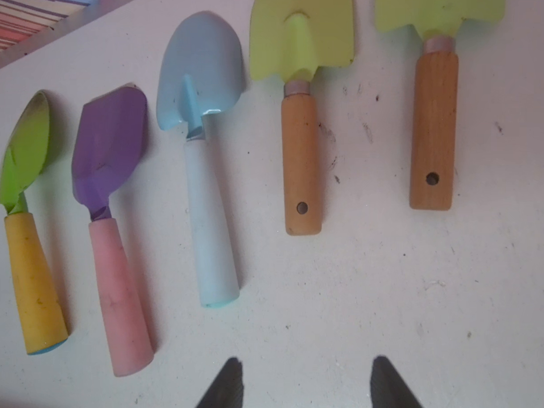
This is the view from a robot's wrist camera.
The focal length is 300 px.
If an object at the centre and the purple shovel at (106, 155) were listed from left to right, would the purple shovel at (106, 155) be listed before or after the centre object?
1. before
2. after
=> 1. before
Of the purple shovel at (106, 155) and the blue shovel at (201, 78), how many sit further left in the photo than the blue shovel at (201, 78): none or one?
1. none
2. one
=> 2. one
Suppose the image is a map with north at the top. Is the blue shovel at (201, 78) north of the purple shovel at (106, 155)?
1. no
2. yes
=> 2. yes
